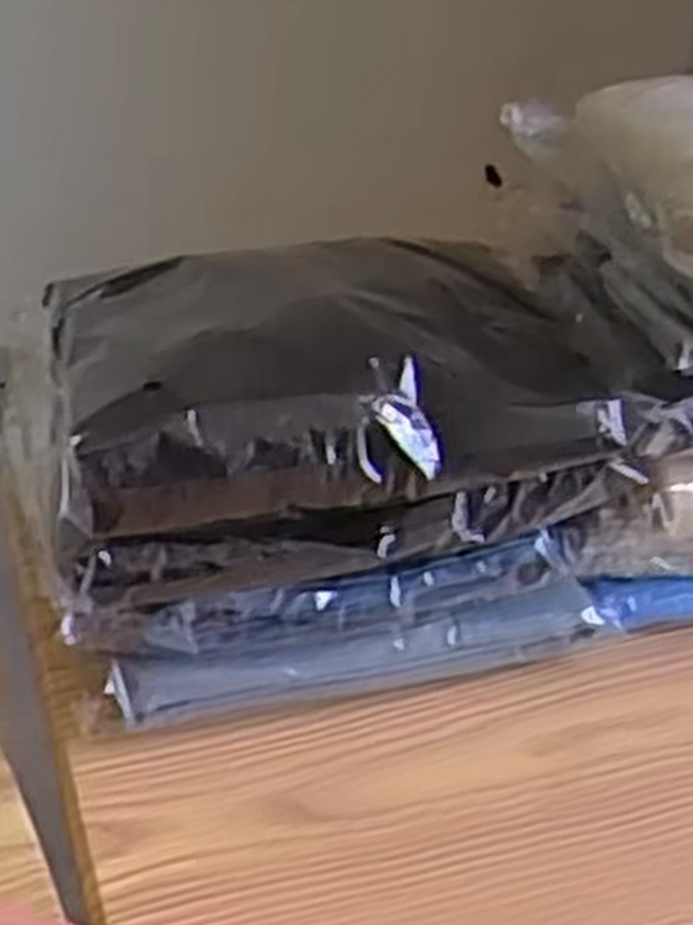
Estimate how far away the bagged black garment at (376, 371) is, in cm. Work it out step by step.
Edge pixels: (45, 444), (621, 387)
Physical size ≈ 28.5 cm
Size in the image = √((621 − 45)² + (444 − 387)²) = 579 px
Focal length ≈ 1270 px
Distance from the camera = focal length × physical size / size in the image = 1270 × 28.5 / 579 = 62.5 cm
